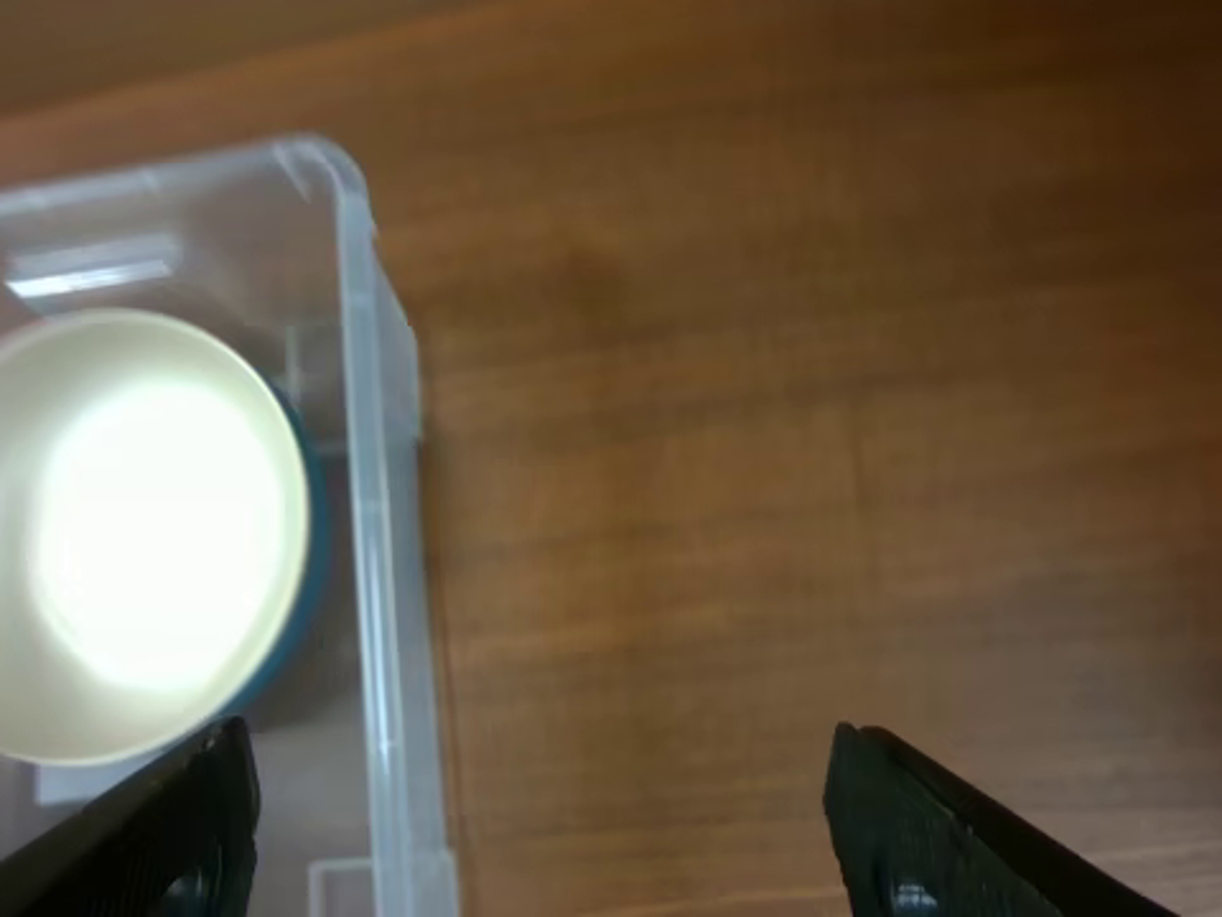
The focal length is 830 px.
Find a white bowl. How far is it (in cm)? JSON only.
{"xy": [92, 538], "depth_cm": 42.1}
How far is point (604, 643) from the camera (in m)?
0.40
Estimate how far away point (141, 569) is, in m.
0.41
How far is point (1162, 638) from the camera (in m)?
0.37
